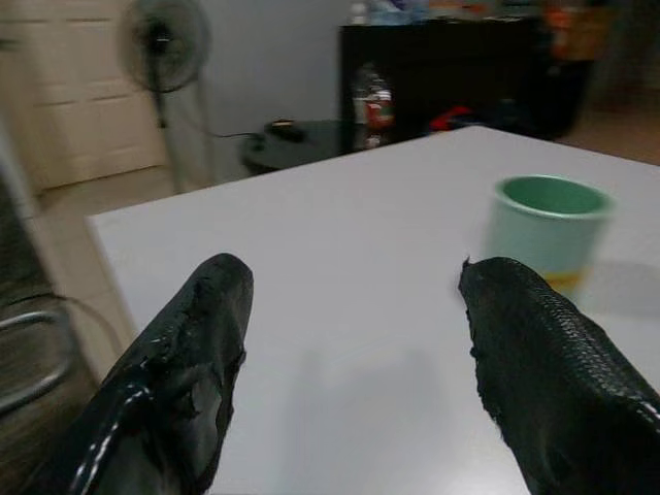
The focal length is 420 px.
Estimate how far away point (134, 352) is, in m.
0.063
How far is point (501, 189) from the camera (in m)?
0.332
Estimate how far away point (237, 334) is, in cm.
9.0
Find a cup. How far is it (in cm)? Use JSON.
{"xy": [542, 228], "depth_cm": 28.7}
